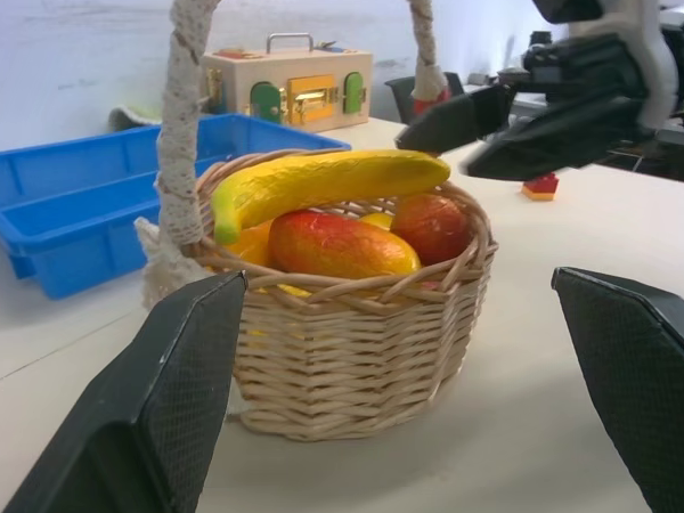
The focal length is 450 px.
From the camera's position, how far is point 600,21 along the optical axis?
19.3 centimetres

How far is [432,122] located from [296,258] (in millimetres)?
107

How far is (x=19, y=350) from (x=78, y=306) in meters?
0.051

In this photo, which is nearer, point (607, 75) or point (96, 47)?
point (607, 75)

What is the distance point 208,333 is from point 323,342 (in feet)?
0.428

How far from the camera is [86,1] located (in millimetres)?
595

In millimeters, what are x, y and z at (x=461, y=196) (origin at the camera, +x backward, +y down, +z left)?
(-278, -37, -74)

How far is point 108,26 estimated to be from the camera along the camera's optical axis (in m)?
0.627

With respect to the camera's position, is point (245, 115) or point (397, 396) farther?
point (245, 115)

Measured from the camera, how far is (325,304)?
195 millimetres

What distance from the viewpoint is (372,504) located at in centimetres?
21.6

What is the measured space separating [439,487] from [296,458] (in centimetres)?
7.4

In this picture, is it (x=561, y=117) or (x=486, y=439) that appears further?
(x=486, y=439)

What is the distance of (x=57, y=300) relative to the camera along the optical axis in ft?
1.141

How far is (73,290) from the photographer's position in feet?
1.147

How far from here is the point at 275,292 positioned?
197 mm

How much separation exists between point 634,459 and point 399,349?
0.463 feet

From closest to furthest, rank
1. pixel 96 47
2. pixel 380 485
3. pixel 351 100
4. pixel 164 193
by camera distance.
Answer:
1. pixel 164 193
2. pixel 380 485
3. pixel 96 47
4. pixel 351 100

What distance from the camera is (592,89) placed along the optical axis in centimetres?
19.6

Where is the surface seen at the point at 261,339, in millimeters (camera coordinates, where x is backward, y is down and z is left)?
(-212, 39, 38)

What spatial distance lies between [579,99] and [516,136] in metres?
0.040

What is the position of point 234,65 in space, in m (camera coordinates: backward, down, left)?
(-0.670, -0.287, 0.162)

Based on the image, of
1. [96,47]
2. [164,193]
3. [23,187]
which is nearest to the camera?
[164,193]
